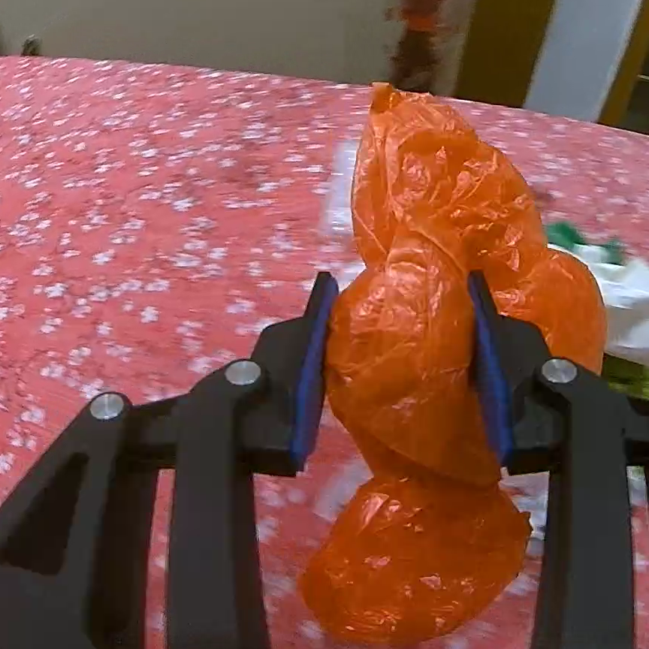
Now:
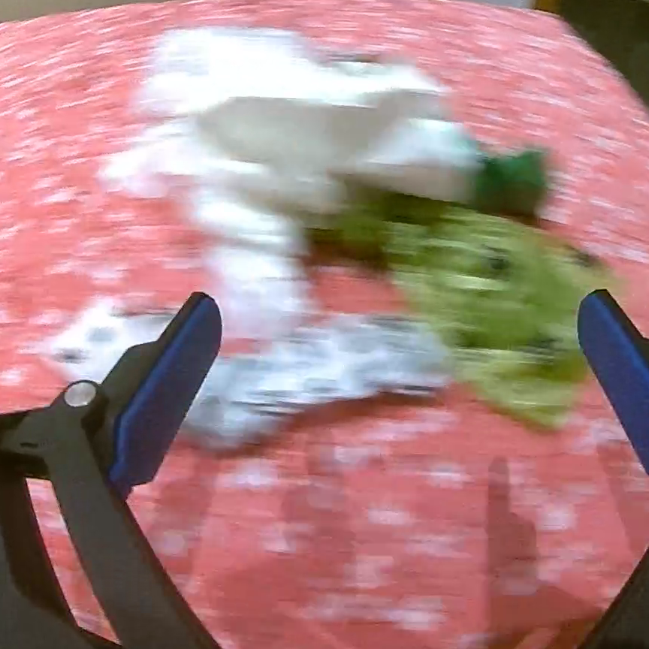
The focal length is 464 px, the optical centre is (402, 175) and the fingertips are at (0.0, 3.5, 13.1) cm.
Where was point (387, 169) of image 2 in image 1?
[629, 350]
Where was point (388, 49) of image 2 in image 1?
[545, 181]
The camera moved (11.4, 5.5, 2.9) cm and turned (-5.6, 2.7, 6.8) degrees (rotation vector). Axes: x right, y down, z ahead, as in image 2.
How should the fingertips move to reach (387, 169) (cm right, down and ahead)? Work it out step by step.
In image 1: (629, 350)
Lens distortion: too large to triangulate
Estimated depth ≈ 17.5 cm
Right of the camera = (x − centre x) × depth / focal length = (387 − 402) × 17.5 / 464 = -0.6 cm
Down from the camera = (y − centre y) × depth / focal length = (169 − 175) × 17.5 / 464 = -0.2 cm
From the fingertips = (right, down, depth) − fingertips = (-0.6, -0.2, 17.5) − (0.0, 3.5, 13.1) = (-0.6, -3.7, 4.4) cm
Is that point where the fingertips would close? no
